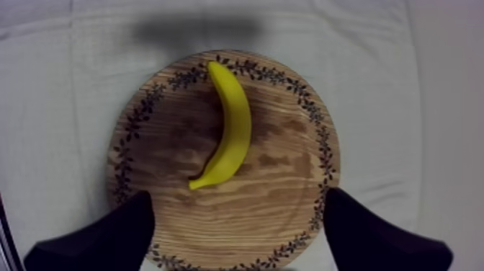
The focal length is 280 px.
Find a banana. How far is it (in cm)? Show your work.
Location: (224, 163)
Edge pixels: (216, 183), (233, 74)
Apparent span = √((233 - 216)² + (183 - 74)²) = 110 px
Physical span ≈ 12.5 cm
Depth = focal length × physical span / apparent span = 280 × 12.5 / 110 = 31.8 cm
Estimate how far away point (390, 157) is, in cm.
42.4
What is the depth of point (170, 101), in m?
0.313
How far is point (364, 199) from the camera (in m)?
0.415
